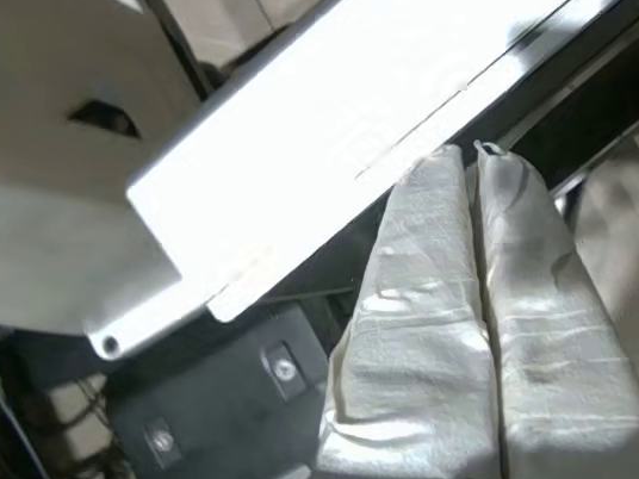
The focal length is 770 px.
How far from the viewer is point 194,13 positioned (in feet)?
4.33

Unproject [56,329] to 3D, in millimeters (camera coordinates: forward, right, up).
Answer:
(450, -147, -50)

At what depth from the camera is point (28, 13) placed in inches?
13.64

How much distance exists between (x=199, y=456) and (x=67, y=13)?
10.43 inches

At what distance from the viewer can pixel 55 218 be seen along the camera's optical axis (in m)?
0.31

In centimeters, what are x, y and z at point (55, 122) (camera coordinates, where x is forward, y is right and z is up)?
(32.0, -10.6, 4.8)

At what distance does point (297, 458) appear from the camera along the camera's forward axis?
0.45m

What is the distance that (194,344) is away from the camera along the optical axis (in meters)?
0.48

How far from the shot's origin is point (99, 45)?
0.40 metres

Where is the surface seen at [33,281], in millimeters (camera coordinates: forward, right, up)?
(364, -129, -19)

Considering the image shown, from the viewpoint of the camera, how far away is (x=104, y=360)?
515 mm

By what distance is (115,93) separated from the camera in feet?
1.27

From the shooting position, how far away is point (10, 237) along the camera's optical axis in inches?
12.07
